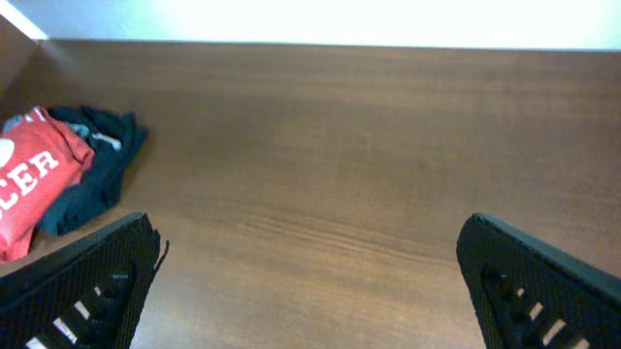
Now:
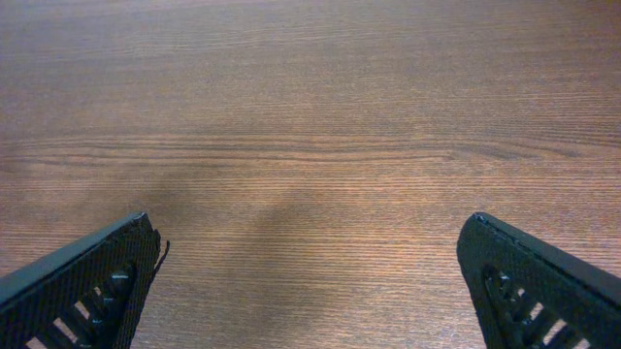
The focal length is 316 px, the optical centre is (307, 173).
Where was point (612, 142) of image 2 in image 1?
hidden
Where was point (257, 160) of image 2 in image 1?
[368, 255]
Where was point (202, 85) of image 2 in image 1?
[332, 184]
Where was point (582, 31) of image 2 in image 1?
out of view
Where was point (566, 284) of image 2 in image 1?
on the gripper
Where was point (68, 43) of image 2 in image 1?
[237, 120]
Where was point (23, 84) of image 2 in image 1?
[216, 157]
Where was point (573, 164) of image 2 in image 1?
hidden
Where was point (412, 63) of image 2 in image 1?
[480, 193]
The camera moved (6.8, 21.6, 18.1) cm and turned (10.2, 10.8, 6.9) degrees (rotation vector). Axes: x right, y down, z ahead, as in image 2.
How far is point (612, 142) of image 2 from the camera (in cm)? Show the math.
Same point in image 1: hidden, so can't triangulate
Estimated depth ≈ 26.0 cm
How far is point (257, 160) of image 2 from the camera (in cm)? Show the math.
Same point in image 1: (368, 255)
Lens distortion: small
Without the rotation = (368, 255) rotated by (-10.2, -10.8, -6.9) degrees = (323, 311)
Shift in y = 311 − 160 = 151 px
Pixels from centre = 311 − 173 = 138 px
Depth = (focal length × move down − pixels from centre × move ahead) / shift = (316 × 21.6 − 138 × 18.1) / 151 = (6825.6 − 2497.8) / 151 = 4327.8 / 151 = 28.7 cm
